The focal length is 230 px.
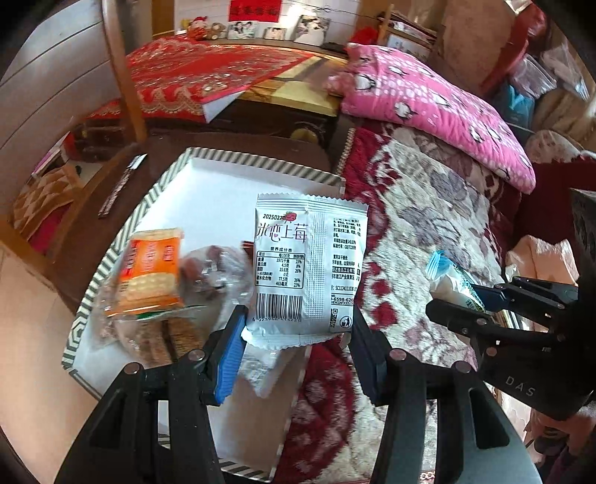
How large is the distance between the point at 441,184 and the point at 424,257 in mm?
219

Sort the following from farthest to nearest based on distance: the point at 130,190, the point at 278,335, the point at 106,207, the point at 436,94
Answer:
the point at 436,94 > the point at 130,190 > the point at 106,207 > the point at 278,335

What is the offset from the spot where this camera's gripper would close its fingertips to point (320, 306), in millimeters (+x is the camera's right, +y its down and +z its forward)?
(11, -9, -28)

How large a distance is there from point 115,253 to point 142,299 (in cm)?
9.5

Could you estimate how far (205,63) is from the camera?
2.033 feet

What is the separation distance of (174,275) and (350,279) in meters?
0.15

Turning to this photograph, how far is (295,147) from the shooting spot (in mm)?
363

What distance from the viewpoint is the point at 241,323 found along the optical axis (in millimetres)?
102

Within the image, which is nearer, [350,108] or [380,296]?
[380,296]

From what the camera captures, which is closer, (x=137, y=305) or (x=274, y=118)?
(x=137, y=305)

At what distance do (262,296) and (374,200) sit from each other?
28.5cm

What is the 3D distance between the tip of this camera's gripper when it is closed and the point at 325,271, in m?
0.04

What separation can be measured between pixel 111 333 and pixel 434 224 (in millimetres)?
454

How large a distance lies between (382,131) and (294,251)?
1.534ft

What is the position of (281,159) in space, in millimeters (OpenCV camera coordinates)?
(-24, -145, 342)

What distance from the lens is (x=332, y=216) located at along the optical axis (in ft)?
0.39

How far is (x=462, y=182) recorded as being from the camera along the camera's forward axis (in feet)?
1.31

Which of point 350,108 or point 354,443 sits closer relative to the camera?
point 354,443

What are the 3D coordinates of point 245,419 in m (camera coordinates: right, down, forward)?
(-0.045, 0.146, 0.155)

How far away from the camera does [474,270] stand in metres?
0.29

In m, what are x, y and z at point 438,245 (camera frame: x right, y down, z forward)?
(0.207, -0.008, 0.289)

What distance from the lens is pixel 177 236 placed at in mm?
216

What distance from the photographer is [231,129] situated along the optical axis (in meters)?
0.58

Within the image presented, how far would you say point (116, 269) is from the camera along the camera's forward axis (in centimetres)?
19.5

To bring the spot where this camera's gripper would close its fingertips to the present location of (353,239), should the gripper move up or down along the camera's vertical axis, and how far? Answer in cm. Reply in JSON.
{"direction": "up", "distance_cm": 4.0}

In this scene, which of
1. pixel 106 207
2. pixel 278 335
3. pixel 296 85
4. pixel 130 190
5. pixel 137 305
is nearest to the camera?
pixel 278 335

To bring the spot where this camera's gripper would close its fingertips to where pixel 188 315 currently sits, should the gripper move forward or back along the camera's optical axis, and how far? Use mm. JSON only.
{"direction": "forward", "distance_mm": 36}
